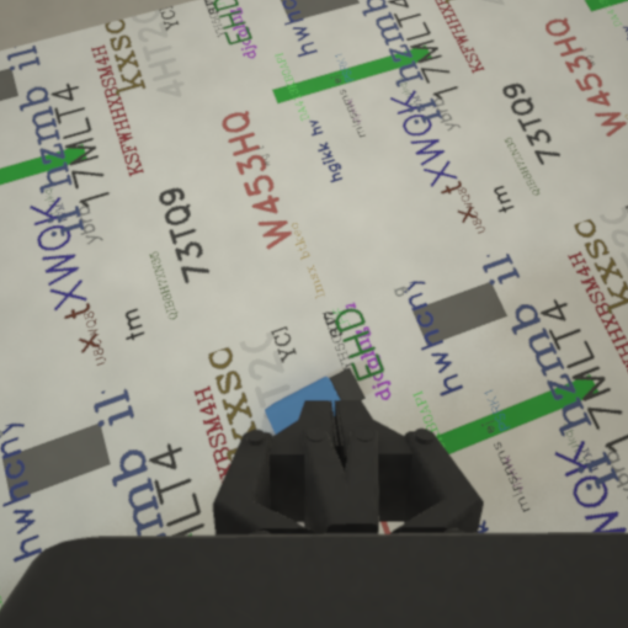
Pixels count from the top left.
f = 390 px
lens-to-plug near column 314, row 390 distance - 21.5cm
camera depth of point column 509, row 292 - 24.6cm
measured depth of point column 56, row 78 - 25.4cm
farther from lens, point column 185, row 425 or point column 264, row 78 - Point column 264, row 78
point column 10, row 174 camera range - 24.0cm
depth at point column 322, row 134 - 25.8cm
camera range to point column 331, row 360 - 23.2cm
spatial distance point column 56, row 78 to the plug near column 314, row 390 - 27.3cm
